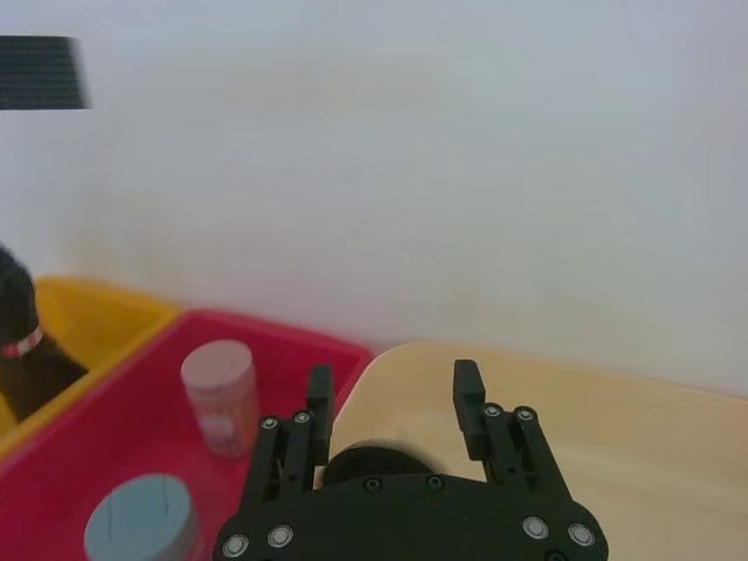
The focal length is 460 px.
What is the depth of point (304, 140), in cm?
31.6
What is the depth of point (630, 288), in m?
0.300
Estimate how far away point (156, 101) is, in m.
0.336
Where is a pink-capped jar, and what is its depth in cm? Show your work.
Pixel: (219, 368)
Opposite edges: (213, 342), (229, 456)
Apparent size = sqrt((229 - 213)^2 + (456 - 342)^2) = 115 px
Actual size ≈ 8.8 cm
Distance = focal length * actual size / apparent size = 460 * 8.8 / 115 = 35.2 cm
